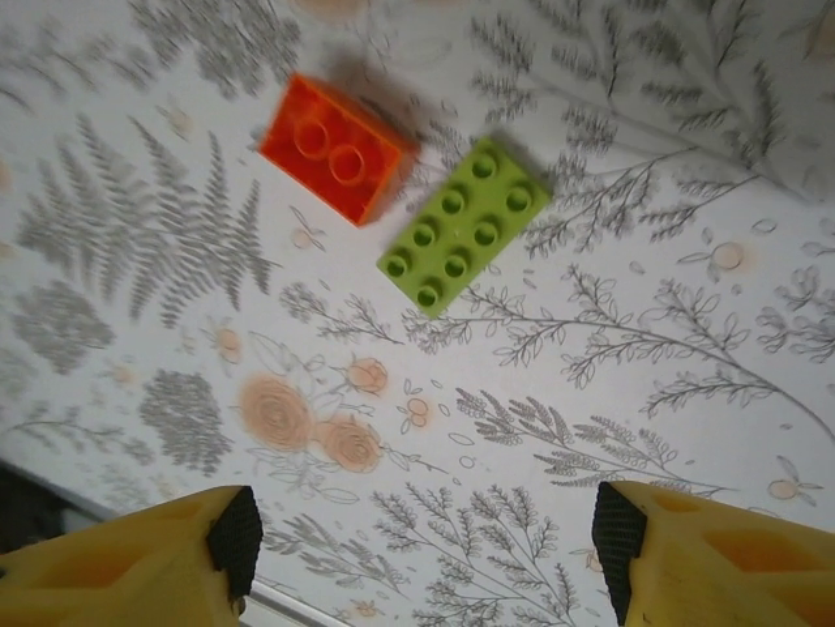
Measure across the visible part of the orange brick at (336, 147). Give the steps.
Real size: about 5.0 cm
Opposite edges: (279, 104), (394, 191)
Apparent size = sqrt((394 - 279)^2 + (191 - 104)^2) = 144 px
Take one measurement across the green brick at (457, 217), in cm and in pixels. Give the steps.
Real size: about 3.2 cm
Opposite edges: (431, 195), (498, 253)
Apparent size = sqrt((498 - 431)^2 + (253 - 195)^2) = 89 px
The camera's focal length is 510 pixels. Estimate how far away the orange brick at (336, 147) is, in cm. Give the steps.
Depth = focal length * real size / apparent size = 510 * 5.0 / 144 = 17.7 cm
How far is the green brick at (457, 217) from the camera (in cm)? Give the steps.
Depth = focal length * real size / apparent size = 510 * 3.2 / 89 = 18.3 cm
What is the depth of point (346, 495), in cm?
25.0
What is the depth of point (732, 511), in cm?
7.6
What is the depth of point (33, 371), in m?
0.299
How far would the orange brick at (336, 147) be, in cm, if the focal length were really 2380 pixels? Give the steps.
Depth = focal length * real size / apparent size = 2380 * 5.0 / 144 = 82.6 cm
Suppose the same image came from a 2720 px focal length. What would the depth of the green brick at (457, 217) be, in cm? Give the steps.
Depth = focal length * real size / apparent size = 2720 * 3.2 / 89 = 97.8 cm
